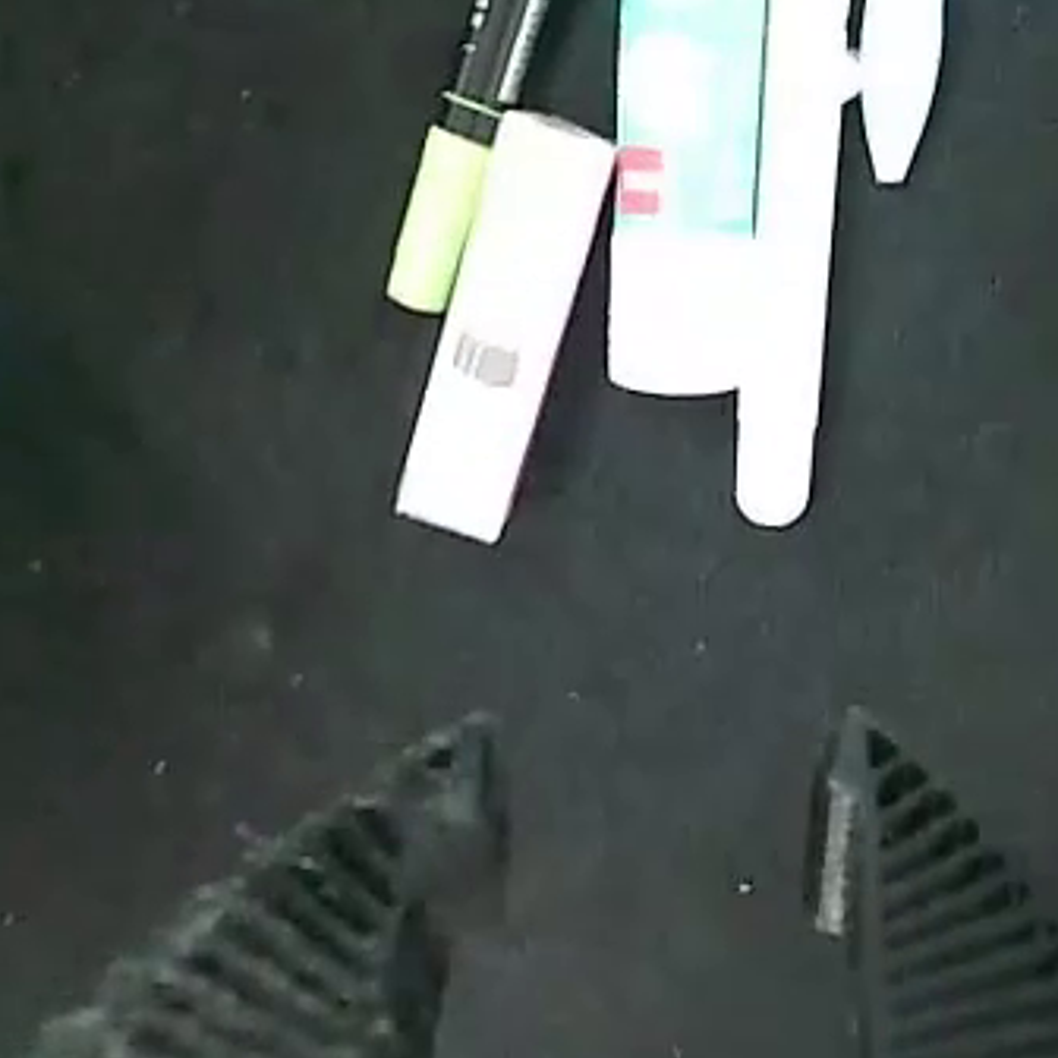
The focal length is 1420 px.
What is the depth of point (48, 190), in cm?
21.6
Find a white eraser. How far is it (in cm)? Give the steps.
Pixel: (499, 338)
Opposite edges: (449, 529), (565, 120)
Size in the image = sqrt((565 - 449)^2 + (529 - 120)^2) = 425 px
Actual size: about 6.3 cm
Depth = focal length * actual size / size in the image = 1420 * 6.3 / 425 = 21.0 cm
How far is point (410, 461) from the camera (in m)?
0.22
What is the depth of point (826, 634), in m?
0.24
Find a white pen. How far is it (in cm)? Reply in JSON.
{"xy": [836, 149], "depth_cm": 21.1}
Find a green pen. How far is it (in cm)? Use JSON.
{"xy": [486, 102], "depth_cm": 20.7}
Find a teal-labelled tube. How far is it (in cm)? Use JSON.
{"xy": [694, 89], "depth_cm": 20.2}
